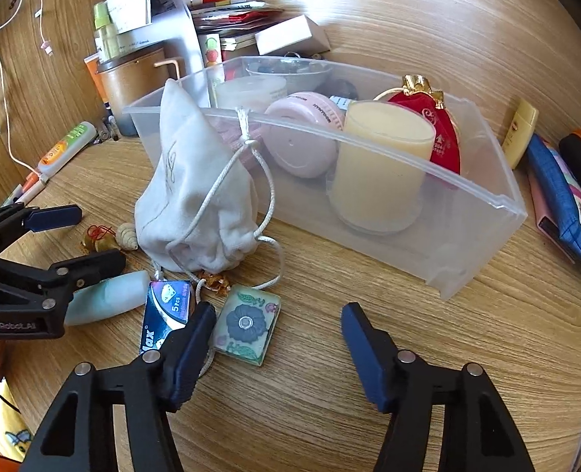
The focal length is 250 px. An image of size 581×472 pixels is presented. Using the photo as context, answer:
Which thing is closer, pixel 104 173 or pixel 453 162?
pixel 453 162

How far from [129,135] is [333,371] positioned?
34.1 centimetres

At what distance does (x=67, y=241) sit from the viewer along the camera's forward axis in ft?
0.501

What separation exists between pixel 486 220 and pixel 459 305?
0.229 feet

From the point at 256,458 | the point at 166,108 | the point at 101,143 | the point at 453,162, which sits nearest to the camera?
the point at 256,458

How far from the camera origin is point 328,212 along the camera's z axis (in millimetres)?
135

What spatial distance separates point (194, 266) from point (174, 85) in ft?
0.316

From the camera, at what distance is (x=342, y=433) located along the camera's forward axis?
0.279ft

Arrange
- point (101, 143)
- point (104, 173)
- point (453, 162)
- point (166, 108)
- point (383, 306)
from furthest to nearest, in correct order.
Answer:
point (101, 143)
point (104, 173)
point (453, 162)
point (383, 306)
point (166, 108)

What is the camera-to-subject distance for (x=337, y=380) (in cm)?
10.2

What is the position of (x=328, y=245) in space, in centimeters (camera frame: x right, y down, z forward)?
(2.3, 0.6, 15.3)

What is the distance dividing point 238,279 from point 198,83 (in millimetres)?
193

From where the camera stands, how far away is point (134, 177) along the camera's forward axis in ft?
0.668

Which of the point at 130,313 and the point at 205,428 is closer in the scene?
the point at 205,428

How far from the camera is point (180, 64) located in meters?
0.210

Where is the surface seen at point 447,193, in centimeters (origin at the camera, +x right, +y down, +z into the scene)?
(6.3, -1.8, 8.5)

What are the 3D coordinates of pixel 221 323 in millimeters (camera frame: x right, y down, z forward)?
(-32, 41, 109)

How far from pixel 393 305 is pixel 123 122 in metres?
0.341

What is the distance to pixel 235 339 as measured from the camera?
0.105 metres

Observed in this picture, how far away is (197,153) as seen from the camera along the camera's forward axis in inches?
3.74

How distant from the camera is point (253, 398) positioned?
9.6 centimetres

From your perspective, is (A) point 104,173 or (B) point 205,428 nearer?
(B) point 205,428

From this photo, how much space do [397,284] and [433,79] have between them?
0.290 m
